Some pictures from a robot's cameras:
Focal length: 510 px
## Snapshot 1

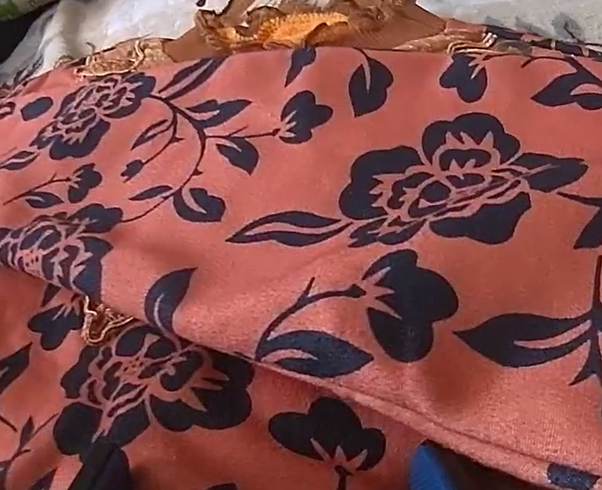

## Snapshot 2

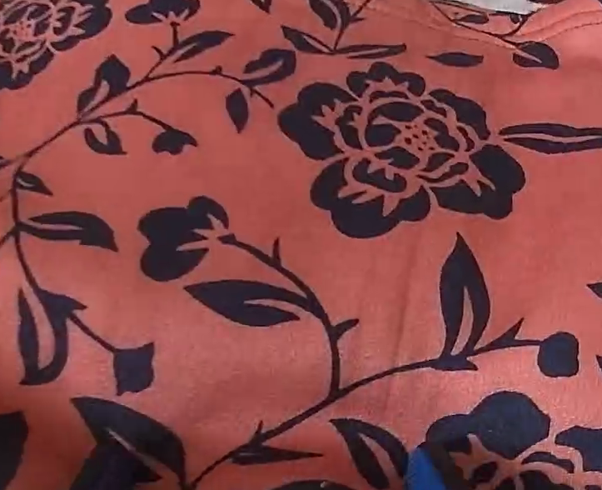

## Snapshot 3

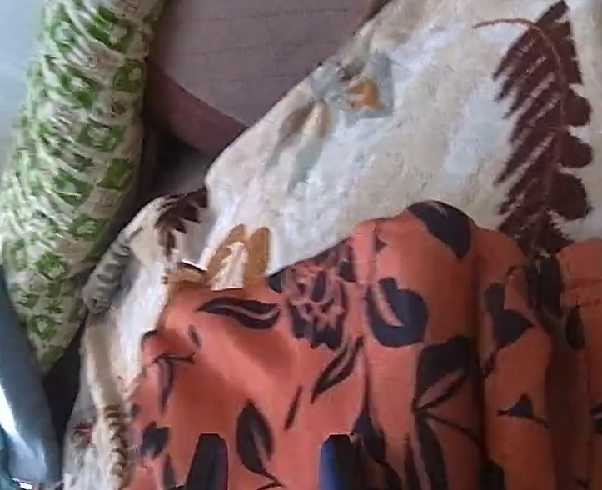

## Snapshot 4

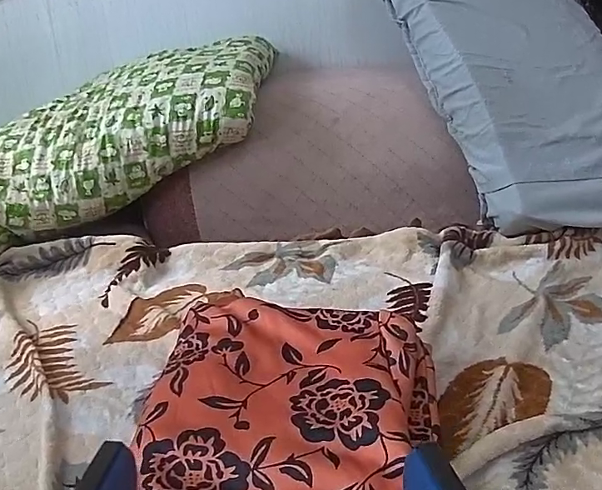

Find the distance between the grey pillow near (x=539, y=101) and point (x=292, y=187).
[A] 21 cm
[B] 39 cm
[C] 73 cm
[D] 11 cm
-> B
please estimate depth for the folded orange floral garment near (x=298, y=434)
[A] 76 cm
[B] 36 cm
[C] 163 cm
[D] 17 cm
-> B
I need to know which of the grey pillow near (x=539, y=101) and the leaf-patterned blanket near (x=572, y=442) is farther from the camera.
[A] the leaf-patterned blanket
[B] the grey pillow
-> B
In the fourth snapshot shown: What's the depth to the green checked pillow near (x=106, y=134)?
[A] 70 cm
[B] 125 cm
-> A
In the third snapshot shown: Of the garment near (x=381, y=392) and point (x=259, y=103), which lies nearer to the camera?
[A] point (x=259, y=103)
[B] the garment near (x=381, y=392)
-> B
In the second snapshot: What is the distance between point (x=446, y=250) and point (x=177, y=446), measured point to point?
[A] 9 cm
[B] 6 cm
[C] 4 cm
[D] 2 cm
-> A
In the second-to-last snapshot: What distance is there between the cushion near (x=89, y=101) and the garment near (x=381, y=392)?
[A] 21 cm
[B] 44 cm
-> B
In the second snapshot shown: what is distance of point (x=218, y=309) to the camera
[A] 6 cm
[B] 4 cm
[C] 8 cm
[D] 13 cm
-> D
